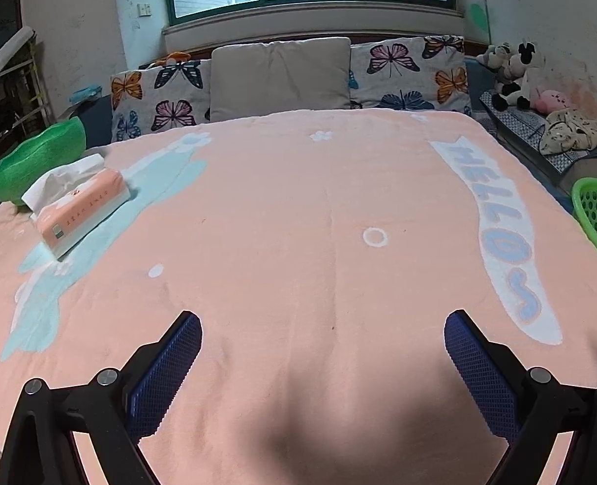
What is the direct line distance between the tissue pack near (83, 208) and the pink blanket near (297, 214)?
[1] 1.5in
[2] 11.8in
[3] 5.9in
[4] 3.0in
Answer: 2
Tell me the distance between point (336, 409) and point (308, 191).
[1] 10.3in
[2] 18.6in
Answer: 1
Which is the more distant of point (336, 409) and the pink blanket near (297, 214)?
[1] point (336, 409)
[2] the pink blanket near (297, 214)
Answer: 2
I'd like the distance from the camera to the tissue pack near (83, 208).
[1] 47.8in
[2] 25.4in
[3] 13.5in
Answer: 3
From the viewpoint of this shot, is point (449, 208) under 20in away?
[1] Yes
[2] No
Answer: 1
